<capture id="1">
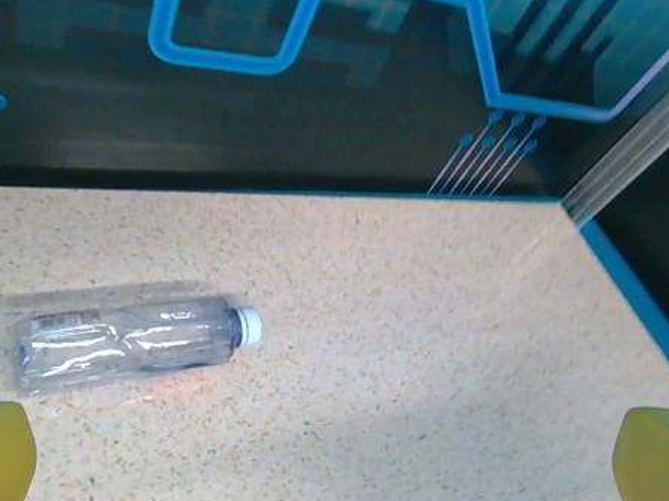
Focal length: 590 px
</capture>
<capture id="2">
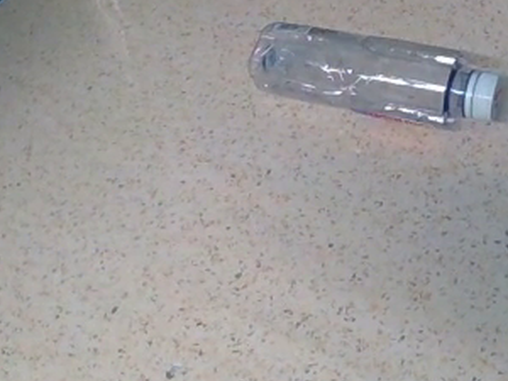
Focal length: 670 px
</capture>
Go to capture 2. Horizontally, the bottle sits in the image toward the right.
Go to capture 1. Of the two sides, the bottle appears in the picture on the left.
